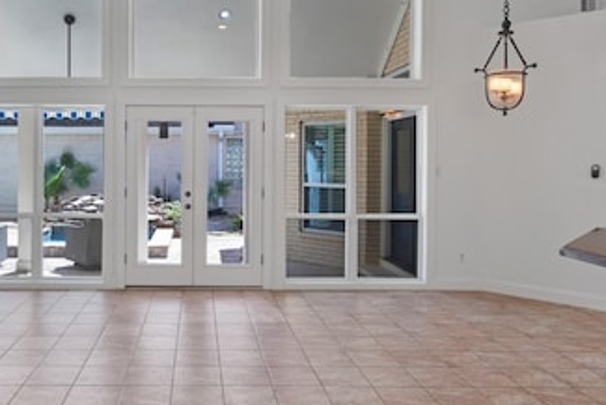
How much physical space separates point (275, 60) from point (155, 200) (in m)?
2.01

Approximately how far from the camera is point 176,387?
3.60 m

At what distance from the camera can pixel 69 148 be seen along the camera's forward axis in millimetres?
5968

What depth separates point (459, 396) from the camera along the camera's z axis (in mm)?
3813

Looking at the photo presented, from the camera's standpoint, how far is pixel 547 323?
5.65m

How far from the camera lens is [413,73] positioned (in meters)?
6.59

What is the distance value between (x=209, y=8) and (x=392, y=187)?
112 inches

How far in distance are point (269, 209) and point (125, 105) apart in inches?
76.2

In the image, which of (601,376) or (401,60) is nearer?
(601,376)

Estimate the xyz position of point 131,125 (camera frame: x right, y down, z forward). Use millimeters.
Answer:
(-1860, -830, 6010)

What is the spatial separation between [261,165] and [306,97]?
880mm

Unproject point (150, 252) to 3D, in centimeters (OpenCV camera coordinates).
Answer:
(-170, 55, 626)

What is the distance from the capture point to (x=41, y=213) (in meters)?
5.96

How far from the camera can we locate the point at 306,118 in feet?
21.3

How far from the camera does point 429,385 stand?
13.0 feet

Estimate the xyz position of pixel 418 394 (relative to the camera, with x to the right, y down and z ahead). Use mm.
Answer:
(655, 1142, 3791)

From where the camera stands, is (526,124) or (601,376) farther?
(526,124)

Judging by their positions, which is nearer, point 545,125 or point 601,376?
point 601,376

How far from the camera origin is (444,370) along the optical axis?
4.26m

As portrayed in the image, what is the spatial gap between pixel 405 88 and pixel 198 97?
224 centimetres

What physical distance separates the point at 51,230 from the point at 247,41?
3.02 metres
